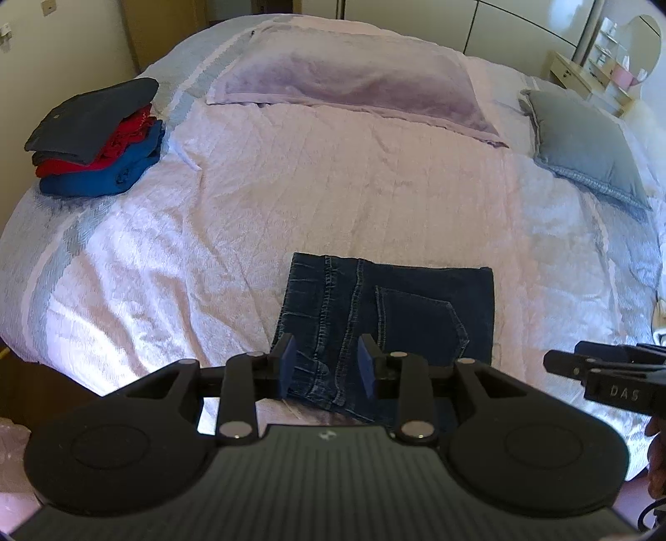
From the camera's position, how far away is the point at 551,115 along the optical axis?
0.632 m

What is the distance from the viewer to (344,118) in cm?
63.0

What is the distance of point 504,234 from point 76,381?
773mm

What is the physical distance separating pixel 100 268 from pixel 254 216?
0.885ft

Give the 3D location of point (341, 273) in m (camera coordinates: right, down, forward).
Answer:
(0.015, 0.005, 0.401)

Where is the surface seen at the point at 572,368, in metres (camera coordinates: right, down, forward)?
(0.184, 0.076, 0.172)

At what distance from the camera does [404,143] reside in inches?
23.87

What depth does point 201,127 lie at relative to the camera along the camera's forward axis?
585 mm

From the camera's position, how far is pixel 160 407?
0.202 feet

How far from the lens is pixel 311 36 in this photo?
2.235ft

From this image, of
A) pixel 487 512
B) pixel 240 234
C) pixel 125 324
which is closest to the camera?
pixel 487 512

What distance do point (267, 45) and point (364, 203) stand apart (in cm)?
54.1

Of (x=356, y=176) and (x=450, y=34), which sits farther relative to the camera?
(x=450, y=34)

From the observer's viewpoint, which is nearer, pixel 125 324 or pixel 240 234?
pixel 125 324

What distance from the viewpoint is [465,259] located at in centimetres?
47.5

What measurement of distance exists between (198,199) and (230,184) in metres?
0.066

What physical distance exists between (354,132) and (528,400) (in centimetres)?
63.7

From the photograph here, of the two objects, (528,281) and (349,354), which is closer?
(349,354)

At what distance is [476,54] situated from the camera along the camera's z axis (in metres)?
1.551

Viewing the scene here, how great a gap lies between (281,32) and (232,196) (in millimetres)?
598

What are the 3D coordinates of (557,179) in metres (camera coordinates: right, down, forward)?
(0.577, -0.229, 0.605)

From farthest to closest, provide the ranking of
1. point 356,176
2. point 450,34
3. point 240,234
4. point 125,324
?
point 450,34, point 356,176, point 240,234, point 125,324

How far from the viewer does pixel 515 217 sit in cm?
53.7
